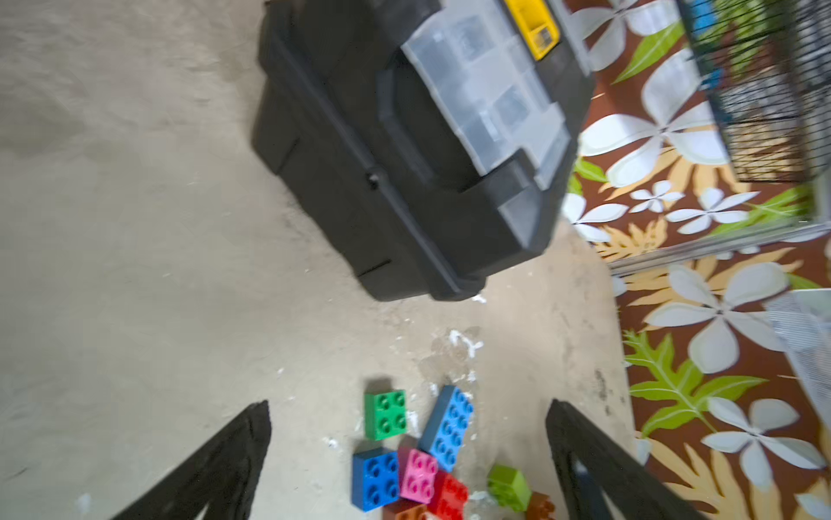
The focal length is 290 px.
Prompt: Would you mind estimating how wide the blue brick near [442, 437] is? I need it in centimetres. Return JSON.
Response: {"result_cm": 3.8}

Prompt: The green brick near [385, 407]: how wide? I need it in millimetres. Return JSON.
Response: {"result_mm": 35}

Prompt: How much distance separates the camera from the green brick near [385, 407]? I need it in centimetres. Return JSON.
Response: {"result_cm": 24.4}

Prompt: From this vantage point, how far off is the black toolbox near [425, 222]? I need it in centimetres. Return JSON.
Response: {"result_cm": 18.5}

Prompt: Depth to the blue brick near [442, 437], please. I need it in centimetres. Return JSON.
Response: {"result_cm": 27.3}

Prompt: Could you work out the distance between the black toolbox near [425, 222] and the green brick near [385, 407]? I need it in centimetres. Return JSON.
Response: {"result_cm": 15.4}

